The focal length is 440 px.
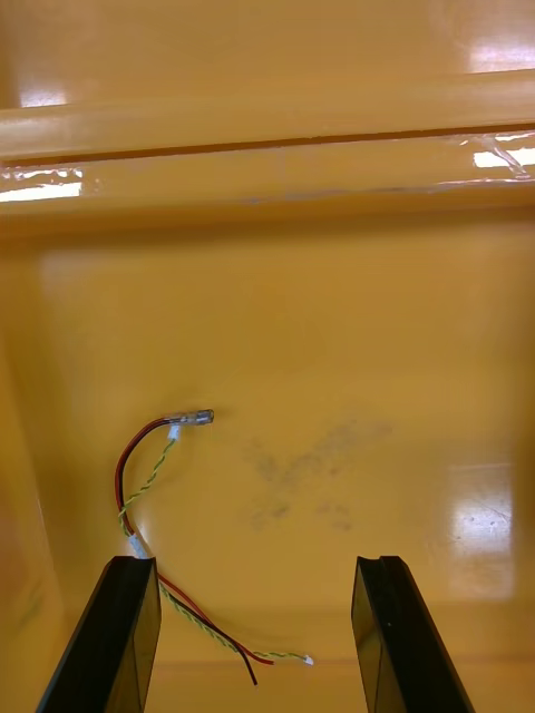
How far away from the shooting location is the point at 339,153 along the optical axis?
0.139 metres

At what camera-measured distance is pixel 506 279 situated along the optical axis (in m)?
0.210

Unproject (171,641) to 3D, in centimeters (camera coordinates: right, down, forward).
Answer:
(-5.4, 17.8, 27.1)

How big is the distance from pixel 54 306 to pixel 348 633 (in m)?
0.255

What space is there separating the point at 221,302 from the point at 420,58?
13.8 cm

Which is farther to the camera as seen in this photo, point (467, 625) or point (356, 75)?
point (467, 625)

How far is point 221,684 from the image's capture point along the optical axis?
0.268 m

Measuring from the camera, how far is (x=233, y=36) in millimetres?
186

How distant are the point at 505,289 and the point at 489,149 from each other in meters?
0.094

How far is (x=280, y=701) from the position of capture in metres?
0.259

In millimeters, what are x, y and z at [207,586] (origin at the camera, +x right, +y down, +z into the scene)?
(-30, 137, 260)

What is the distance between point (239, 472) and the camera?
0.239 m

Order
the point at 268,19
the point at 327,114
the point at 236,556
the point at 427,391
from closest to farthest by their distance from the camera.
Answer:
the point at 327,114
the point at 268,19
the point at 427,391
the point at 236,556

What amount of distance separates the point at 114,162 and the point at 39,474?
0.591 feet

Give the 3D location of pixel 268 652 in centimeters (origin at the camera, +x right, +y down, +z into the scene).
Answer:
(0.6, 18.5, 27.1)

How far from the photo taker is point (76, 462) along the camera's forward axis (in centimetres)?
24.0

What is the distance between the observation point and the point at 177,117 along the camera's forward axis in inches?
5.42

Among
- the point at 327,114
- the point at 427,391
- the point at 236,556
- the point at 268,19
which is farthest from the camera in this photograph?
the point at 236,556

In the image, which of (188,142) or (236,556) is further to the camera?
(236,556)

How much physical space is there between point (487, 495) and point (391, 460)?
2.30 inches

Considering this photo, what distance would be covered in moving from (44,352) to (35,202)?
100 mm

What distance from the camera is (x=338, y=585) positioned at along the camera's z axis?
0.258 m
